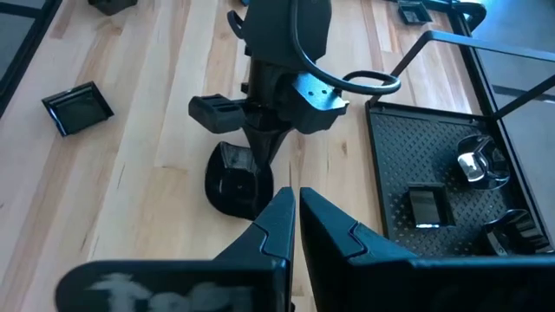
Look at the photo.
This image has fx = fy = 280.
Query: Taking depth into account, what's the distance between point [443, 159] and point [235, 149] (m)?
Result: Roughly 0.327 meters in a straight line.
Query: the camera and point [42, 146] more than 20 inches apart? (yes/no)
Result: No.
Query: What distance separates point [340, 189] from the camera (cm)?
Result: Somewhere near 39.0 centimeters.
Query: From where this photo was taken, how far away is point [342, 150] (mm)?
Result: I'd say 417 millimeters.
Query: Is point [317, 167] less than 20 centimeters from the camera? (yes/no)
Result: No.
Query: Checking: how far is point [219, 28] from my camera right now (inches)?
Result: Roughly 18.6 inches.
